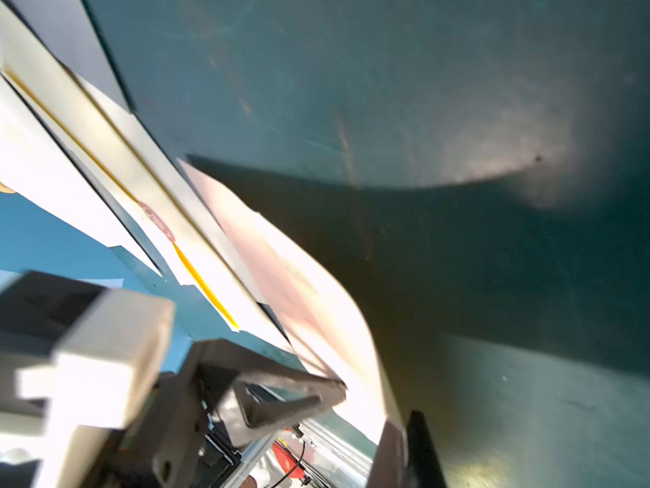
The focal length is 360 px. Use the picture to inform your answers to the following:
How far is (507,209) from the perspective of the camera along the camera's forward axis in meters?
0.06

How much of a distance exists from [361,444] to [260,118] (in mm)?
281

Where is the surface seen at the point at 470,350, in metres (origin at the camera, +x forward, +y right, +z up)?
(0.098, 0.042, -0.028)

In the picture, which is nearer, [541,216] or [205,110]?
[541,216]

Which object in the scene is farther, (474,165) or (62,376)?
(62,376)

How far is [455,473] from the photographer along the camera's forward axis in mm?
176

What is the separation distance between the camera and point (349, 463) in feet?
1.29

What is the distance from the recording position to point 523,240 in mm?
63

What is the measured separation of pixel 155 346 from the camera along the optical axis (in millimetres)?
141

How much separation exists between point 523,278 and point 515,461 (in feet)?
0.29

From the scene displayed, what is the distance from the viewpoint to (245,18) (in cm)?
8.3

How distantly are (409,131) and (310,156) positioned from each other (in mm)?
35

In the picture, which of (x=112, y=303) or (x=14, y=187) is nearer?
(x=112, y=303)

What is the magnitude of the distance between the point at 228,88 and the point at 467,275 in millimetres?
79

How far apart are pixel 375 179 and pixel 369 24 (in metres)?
0.03

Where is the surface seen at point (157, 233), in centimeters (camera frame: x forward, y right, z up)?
(29.5, -11.7, 0.8)

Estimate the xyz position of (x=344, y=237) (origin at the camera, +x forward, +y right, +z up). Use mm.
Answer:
(109, 7, 2)

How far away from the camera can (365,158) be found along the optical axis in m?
0.08

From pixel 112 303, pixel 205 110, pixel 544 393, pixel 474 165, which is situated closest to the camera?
pixel 474 165

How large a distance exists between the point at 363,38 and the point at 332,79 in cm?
1.3

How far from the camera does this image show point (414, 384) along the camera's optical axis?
14.0 centimetres

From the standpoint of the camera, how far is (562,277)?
0.200 ft

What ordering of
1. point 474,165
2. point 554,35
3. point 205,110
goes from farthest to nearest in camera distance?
point 205,110 → point 474,165 → point 554,35
